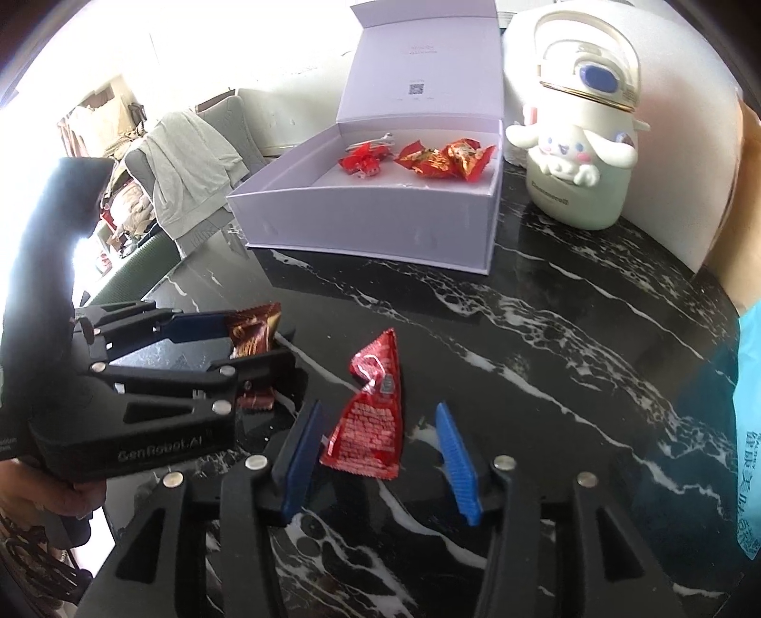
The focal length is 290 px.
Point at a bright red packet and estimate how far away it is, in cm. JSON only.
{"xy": [365, 440], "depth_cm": 12.5}
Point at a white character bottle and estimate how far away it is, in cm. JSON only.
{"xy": [577, 136], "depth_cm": 12.9}
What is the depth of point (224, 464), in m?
0.14
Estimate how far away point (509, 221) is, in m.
0.22
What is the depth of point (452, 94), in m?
0.27
